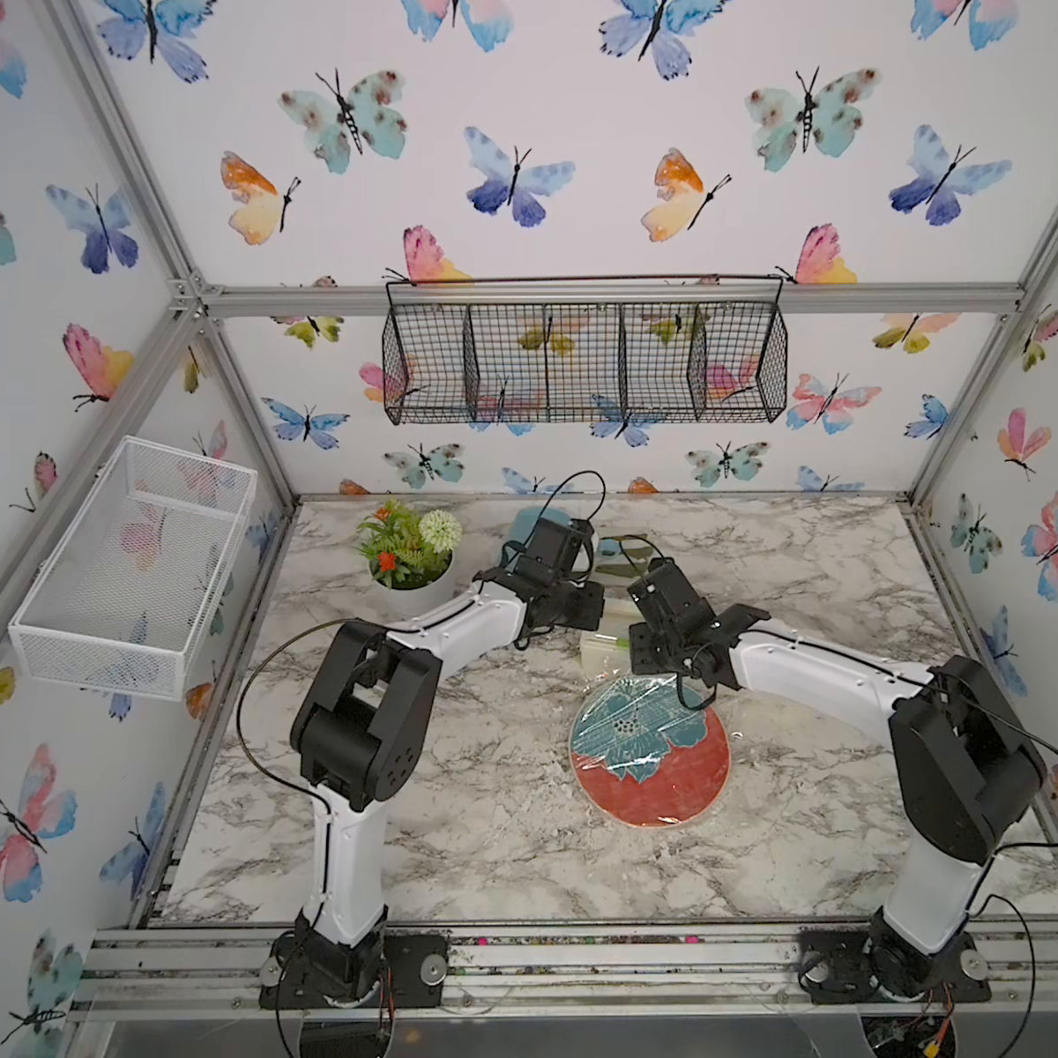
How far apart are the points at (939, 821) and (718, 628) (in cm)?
25.3
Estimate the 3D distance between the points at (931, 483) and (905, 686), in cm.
84.1
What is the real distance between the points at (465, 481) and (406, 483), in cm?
11.2
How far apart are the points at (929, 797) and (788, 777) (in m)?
0.43
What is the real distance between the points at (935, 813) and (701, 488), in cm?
84.2
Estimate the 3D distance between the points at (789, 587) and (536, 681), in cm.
45.1
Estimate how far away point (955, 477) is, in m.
1.19
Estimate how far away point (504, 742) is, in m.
0.93
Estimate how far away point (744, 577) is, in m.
1.12
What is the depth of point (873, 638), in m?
1.04
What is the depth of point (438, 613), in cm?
62.5
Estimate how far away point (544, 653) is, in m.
1.02
